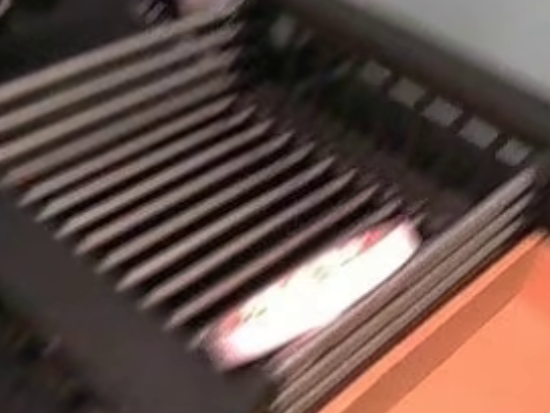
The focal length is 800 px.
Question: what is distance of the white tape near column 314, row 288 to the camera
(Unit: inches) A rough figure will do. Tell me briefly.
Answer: The distance from the camera to the white tape near column 314, row 288 is 11 in.

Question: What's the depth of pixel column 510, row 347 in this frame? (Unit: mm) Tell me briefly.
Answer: Pixel column 510, row 347 is at a depth of 377 mm.

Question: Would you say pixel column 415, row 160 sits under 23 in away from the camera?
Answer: Yep.

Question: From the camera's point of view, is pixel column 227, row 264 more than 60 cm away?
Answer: Nope.

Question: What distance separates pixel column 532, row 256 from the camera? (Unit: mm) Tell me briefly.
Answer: Pixel column 532, row 256 lies at roughly 381 mm from the camera.

